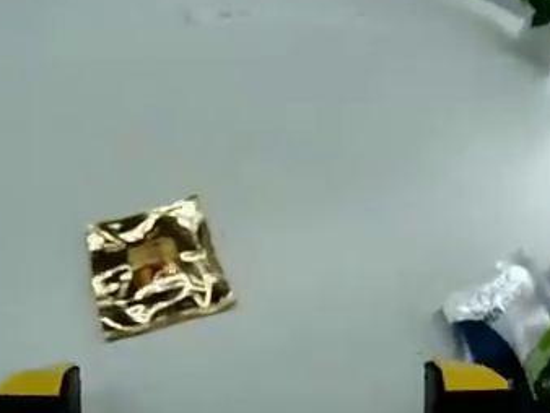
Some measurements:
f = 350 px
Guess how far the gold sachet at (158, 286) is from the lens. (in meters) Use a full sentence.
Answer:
Along the camera's viewing axis, the gold sachet at (158, 286) is 0.160 meters out.
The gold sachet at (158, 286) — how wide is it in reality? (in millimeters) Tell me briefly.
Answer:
For the gold sachet at (158, 286), the width is 65 millimeters.
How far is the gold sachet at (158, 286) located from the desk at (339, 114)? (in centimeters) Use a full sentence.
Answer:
The direct distance between the gold sachet at (158, 286) and the desk at (339, 114) works out to 18.8 centimeters.
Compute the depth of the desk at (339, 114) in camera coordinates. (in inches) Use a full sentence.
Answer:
From where the picture was taken, the desk at (339, 114) is about 10.0 inches away.
